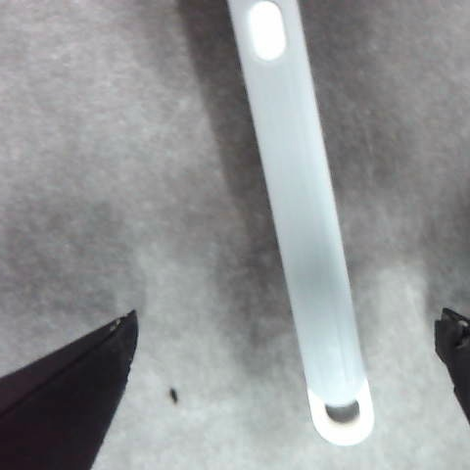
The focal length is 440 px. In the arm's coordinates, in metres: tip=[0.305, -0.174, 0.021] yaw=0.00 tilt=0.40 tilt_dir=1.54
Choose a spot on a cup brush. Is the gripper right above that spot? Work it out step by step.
Cup brush: pixel (302, 236)
Spot straight below the gripper: (289, 325)
Gap right in the image ≈ 0.004 m
Gap up in the image ≈ 0.026 m
Image right, in the arm's axes = (cos(yaw), sin(yaw)) = (cos(0.00), sin(0.00)) = (1.000, 0.000)
Image up, in the arm's axes = (-sin(yaw), cos(yaw)) = (0.000, 1.000)
Move = gap right · image right + gap up · image up = 0.004 · (1.000, 0.000) + 0.026 · (0.000, 1.000) = (0.004, 0.026) m
Goal = tip + move = (0.305, -0.174) + (0.004, 0.026) = (0.309, -0.148) m
Length of the move = √(0.004² + 0.026²) = 0.026 m
Lined up (within 0.02 m)? 0.026 ≥ 0.02, so no
